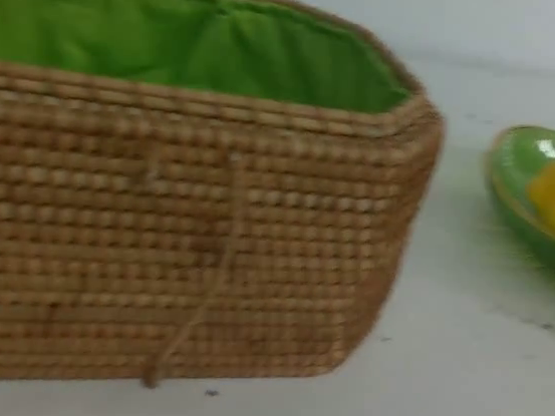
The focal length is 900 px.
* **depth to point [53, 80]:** 0.302 meters.
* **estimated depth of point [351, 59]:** 0.449 meters.
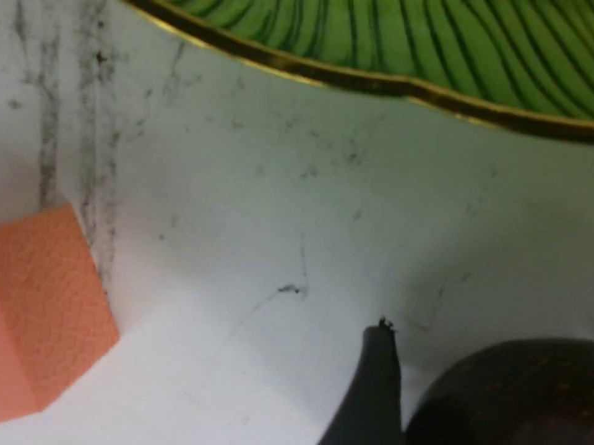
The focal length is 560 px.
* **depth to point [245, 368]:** 0.138 meters.
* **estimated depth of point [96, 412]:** 0.144 meters.
